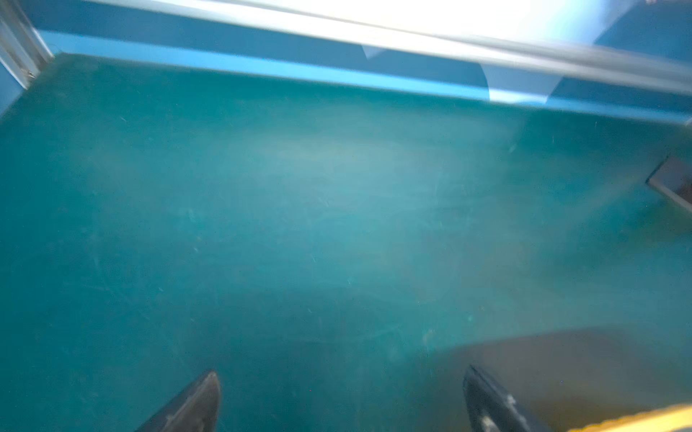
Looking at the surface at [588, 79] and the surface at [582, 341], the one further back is the surface at [588, 79].
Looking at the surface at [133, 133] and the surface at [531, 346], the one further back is the surface at [133, 133].
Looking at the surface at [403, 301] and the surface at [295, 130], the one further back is the surface at [295, 130].
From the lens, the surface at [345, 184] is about 25 cm away.
